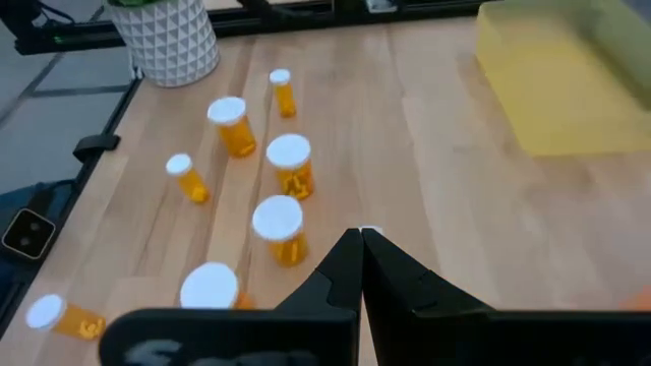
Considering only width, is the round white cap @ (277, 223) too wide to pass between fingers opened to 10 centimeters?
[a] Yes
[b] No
b
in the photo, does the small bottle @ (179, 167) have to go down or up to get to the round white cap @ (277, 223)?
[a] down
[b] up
a
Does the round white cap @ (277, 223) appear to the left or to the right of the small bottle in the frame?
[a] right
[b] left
a
